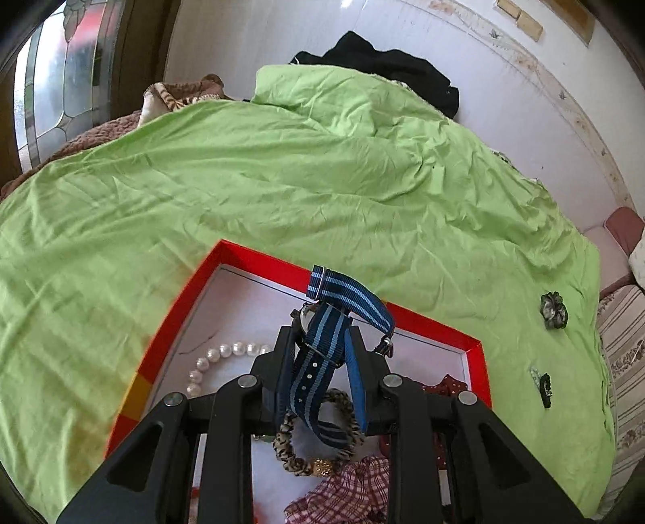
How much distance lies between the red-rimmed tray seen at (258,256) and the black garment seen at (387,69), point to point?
52.6 centimeters
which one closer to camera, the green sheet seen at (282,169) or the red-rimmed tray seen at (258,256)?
The red-rimmed tray
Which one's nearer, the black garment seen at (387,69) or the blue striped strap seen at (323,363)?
The blue striped strap
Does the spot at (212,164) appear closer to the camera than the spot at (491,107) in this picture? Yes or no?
Yes
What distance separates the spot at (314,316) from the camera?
12.6 centimeters
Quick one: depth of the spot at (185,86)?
37.7 centimeters
